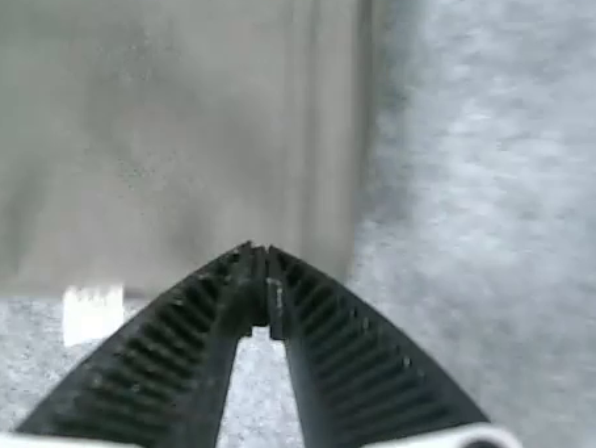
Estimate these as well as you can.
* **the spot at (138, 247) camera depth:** 17.6 centimetres.
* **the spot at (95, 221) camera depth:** 17.3 centimetres.
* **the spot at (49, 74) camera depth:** 15.7 centimetres.
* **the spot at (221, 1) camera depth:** 15.2 centimetres.
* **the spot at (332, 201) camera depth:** 17.1 centimetres.
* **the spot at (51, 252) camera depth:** 17.7 centimetres.
